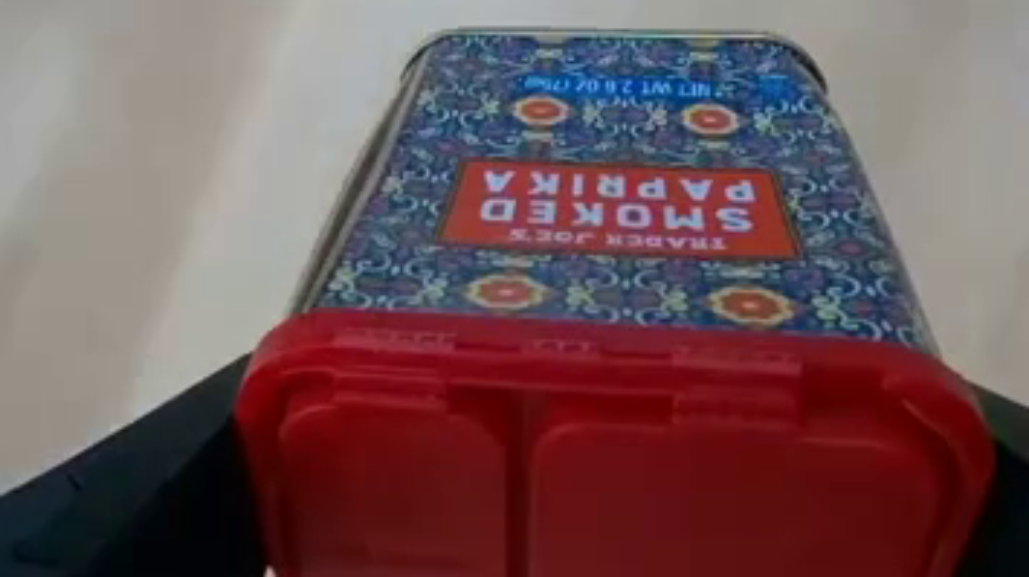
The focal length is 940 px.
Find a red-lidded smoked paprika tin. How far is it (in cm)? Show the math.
Location: (615, 430)
Edges: (282, 325), (968, 395)
Apparent size = √((968 - 282)² + (395 - 325)²) = 690 px
True size ≈ 5.9 cm
Depth = focal length · true size / apparent size = 940 · 5.9 / 690 = 8.0 cm
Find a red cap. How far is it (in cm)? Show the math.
Location: (636, 514)
Edges: (256, 479), (963, 540)
Apparent size = √((963 - 256)² + (540 - 479)²) = 710 px
True size ≈ 6.4 cm
Depth = focal length · true size / apparent size = 940 · 6.4 / 710 = 8.5 cm
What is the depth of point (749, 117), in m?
0.120
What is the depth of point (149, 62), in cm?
28.2
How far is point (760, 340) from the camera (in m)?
0.081
